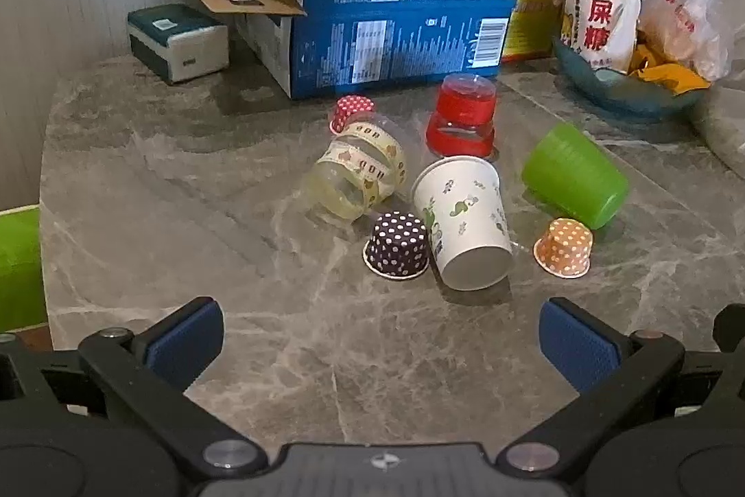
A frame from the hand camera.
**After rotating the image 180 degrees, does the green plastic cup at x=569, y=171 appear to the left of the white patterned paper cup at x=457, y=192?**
Yes

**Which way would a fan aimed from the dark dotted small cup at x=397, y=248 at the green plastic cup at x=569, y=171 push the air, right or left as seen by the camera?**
Right

